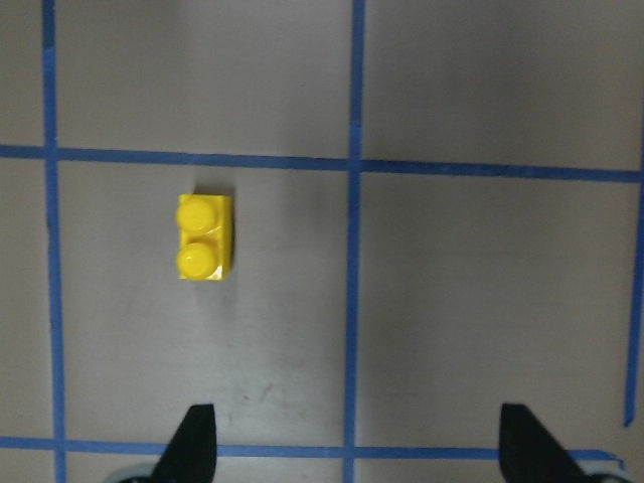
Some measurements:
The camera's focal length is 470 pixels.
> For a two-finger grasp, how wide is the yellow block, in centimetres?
Approx. 3.9 cm.
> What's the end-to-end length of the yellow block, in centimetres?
Approx. 6.1 cm.
